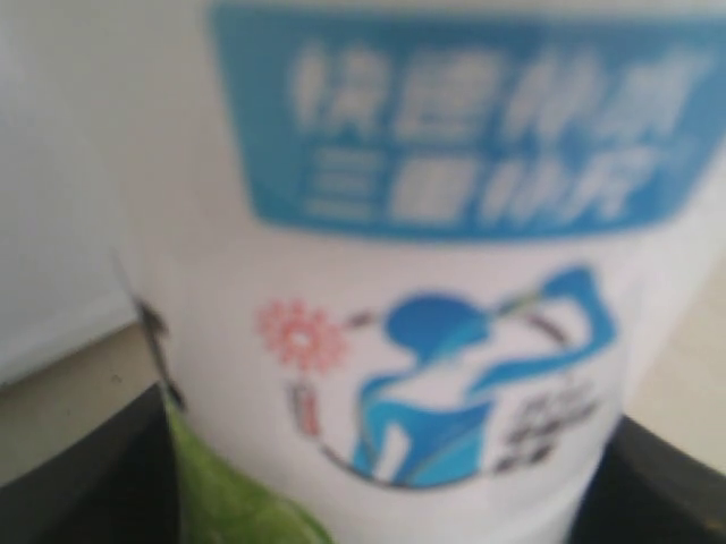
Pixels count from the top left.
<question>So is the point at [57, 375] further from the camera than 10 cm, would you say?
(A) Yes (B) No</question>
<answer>A</answer>
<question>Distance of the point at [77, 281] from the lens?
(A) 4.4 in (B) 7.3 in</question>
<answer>B</answer>
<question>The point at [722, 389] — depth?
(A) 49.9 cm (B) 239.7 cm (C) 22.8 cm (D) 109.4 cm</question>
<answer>C</answer>
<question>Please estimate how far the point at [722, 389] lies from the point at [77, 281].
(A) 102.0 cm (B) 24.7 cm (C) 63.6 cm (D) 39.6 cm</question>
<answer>B</answer>
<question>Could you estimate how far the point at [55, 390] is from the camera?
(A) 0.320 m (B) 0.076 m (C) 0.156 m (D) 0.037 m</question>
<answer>C</answer>
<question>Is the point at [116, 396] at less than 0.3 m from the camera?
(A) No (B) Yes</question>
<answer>B</answer>
